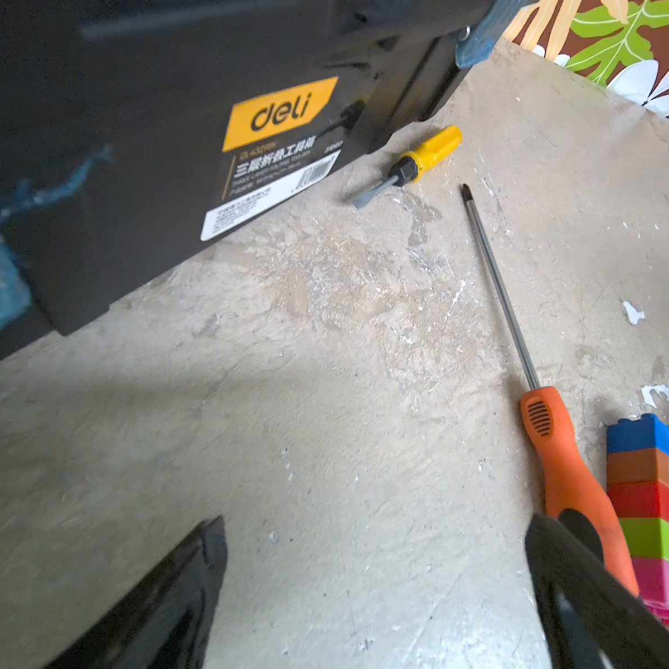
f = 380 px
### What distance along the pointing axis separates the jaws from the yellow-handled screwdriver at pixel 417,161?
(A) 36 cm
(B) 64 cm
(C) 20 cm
C

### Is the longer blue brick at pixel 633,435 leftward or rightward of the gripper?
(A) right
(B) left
A

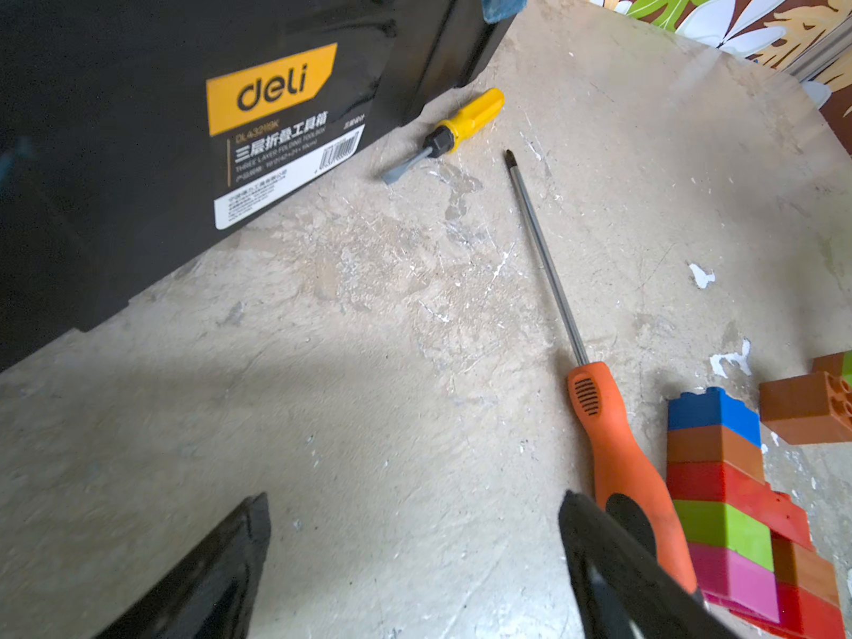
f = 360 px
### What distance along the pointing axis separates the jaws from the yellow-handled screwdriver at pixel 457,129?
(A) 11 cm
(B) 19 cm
B

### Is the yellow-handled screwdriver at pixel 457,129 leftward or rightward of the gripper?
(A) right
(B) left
A

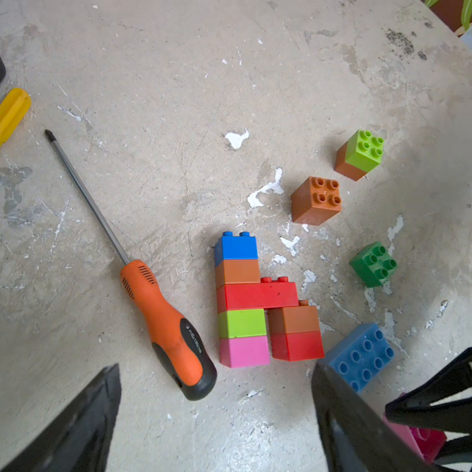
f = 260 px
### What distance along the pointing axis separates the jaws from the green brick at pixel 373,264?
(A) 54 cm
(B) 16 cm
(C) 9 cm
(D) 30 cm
B

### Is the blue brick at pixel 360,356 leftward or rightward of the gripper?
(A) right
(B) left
A

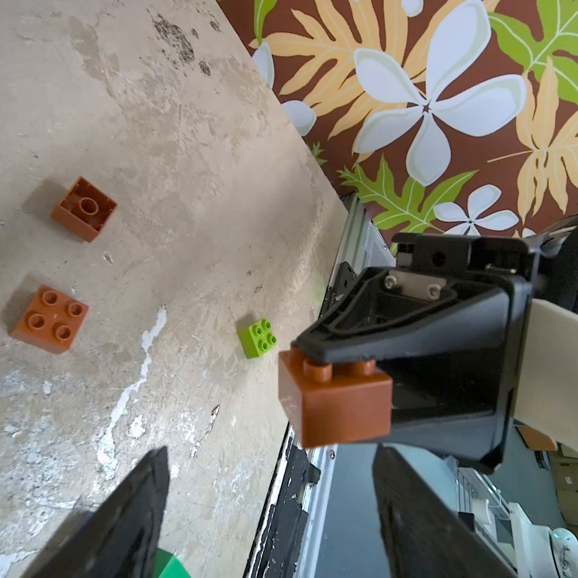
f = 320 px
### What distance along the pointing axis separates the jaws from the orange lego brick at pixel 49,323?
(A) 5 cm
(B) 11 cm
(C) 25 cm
B

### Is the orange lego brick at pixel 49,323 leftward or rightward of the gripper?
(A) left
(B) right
A

